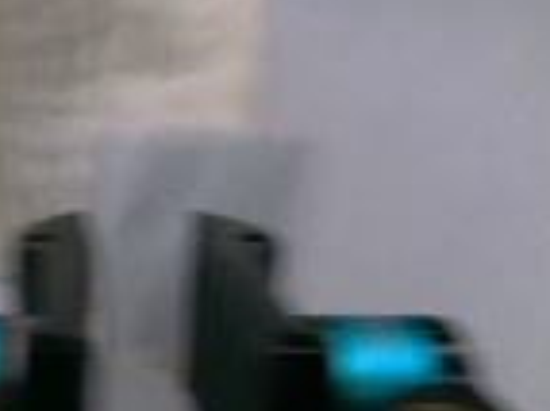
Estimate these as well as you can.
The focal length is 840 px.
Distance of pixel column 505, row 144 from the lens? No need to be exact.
230 millimeters.

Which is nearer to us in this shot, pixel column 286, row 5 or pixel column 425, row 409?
Pixel column 425, row 409.

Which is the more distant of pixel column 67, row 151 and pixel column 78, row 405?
Pixel column 67, row 151.

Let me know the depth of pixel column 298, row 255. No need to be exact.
204 millimeters.

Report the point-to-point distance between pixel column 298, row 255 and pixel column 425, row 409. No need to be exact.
127 millimeters.

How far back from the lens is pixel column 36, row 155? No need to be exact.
184 millimeters.

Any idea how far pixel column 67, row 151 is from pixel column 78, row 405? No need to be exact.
111 millimeters.

